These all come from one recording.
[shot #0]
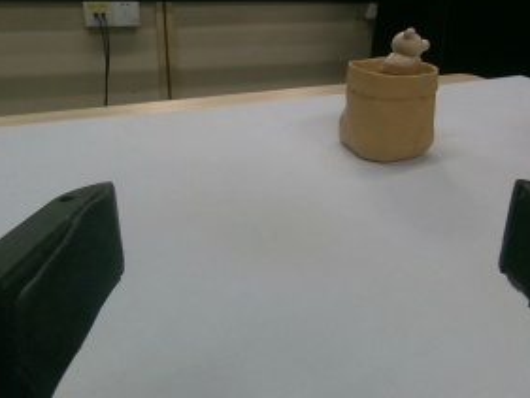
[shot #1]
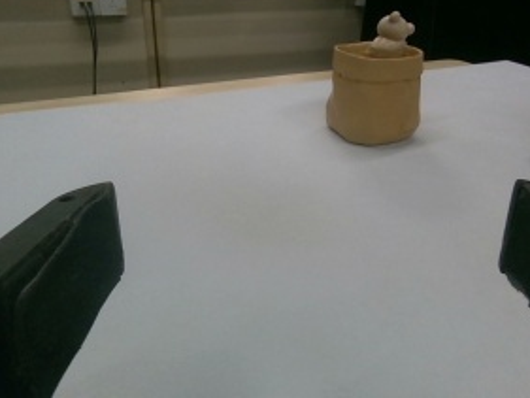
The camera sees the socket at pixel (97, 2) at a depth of 131.4 centimetres.
